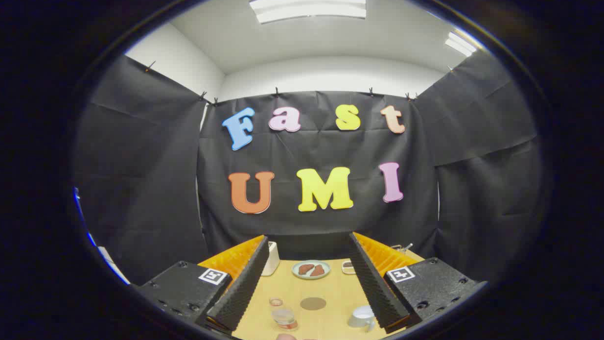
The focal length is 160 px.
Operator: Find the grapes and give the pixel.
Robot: Grapes not visible.
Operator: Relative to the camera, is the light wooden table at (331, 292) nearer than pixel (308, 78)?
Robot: Yes.
